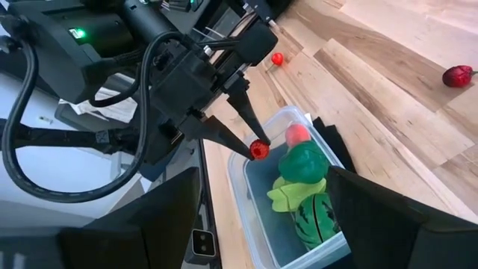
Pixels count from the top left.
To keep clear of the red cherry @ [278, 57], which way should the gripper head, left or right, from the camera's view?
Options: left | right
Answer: left
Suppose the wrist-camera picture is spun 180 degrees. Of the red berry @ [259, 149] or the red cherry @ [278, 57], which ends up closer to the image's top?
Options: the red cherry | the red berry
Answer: the red berry
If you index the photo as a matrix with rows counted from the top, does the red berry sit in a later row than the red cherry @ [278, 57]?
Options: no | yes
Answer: yes
